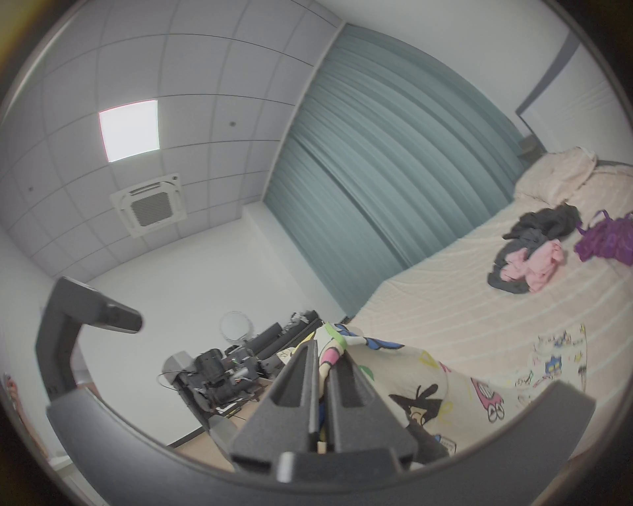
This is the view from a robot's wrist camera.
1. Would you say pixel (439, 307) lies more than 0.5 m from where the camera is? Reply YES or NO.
YES
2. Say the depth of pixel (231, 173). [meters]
2.36 m
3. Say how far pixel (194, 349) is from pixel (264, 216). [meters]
2.66 m
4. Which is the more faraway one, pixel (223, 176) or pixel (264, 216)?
Pixel (264, 216)
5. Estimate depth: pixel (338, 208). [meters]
2.26 m
